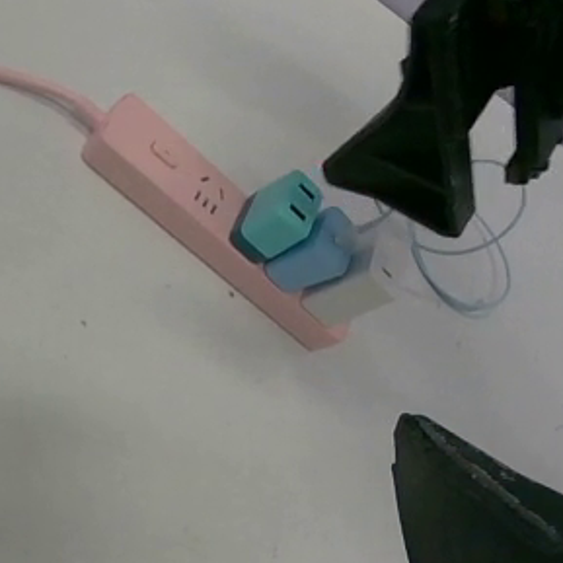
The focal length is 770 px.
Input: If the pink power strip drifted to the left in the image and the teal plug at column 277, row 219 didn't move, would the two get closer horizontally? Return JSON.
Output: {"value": "no"}
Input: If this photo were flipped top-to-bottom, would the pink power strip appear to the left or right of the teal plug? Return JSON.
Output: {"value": "left"}
